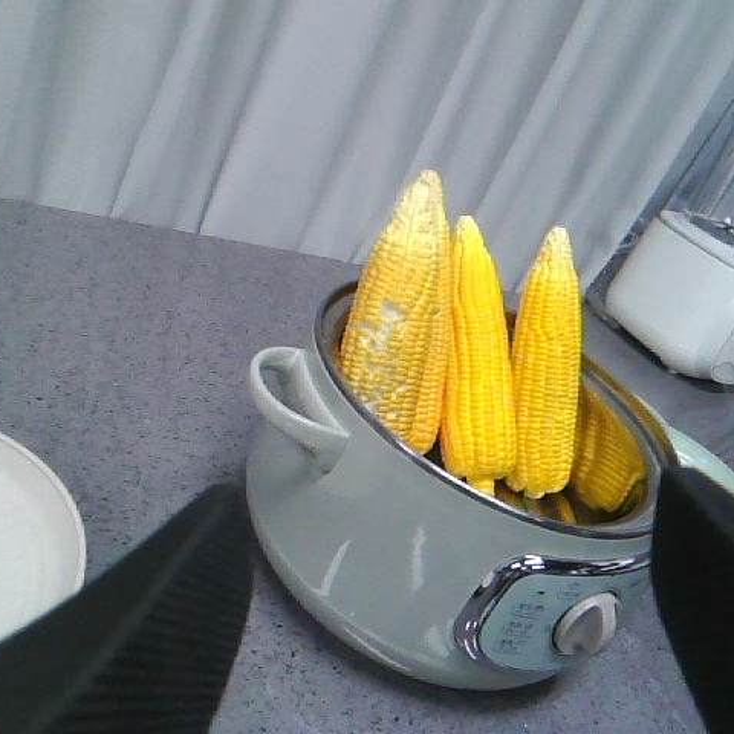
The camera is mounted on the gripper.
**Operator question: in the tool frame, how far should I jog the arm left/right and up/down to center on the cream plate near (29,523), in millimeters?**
201 mm left, 150 mm down

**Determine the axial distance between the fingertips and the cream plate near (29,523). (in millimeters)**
215 mm

